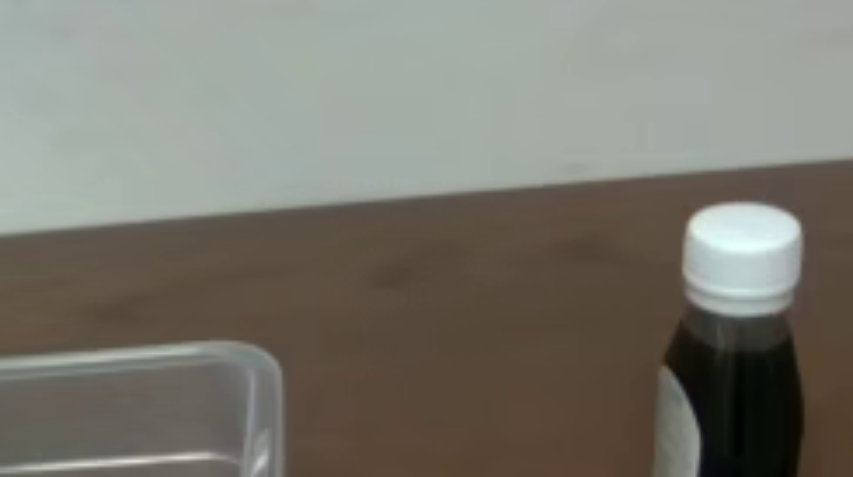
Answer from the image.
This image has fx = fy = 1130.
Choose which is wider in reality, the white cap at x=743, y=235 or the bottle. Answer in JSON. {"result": "bottle"}
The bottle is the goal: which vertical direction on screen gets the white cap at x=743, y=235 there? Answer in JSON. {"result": "down"}
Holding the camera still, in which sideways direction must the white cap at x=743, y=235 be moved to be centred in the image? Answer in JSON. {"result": "left"}
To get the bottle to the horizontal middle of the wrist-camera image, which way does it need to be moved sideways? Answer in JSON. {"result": "left"}
